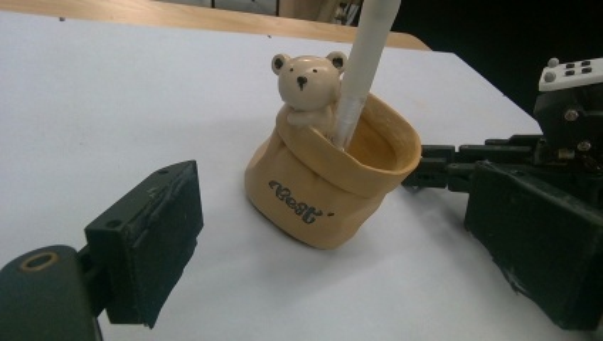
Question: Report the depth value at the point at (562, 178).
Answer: 189 millimeters

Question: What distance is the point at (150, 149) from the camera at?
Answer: 203 millimeters

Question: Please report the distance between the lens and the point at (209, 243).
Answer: 174 millimeters

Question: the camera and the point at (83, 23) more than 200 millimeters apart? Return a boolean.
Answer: True

